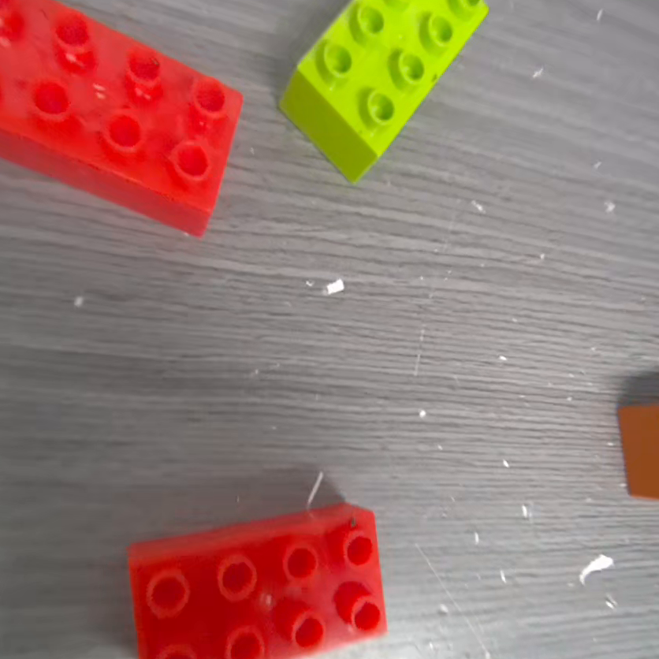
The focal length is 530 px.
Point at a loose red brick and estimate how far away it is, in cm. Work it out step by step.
Location: (258, 601)
Edge pixels: (135, 624), (381, 575)
Size in the image = √((381 − 135)² + (624 − 575)²) = 251 px
Physical size ≈ 6.1 cm
Distance = focal length × physical size ÷ size in the image = 530 × 6.1 ÷ 251 = 12.9 cm
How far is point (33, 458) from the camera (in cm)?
13.0
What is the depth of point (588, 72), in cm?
20.0
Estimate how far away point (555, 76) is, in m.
0.194
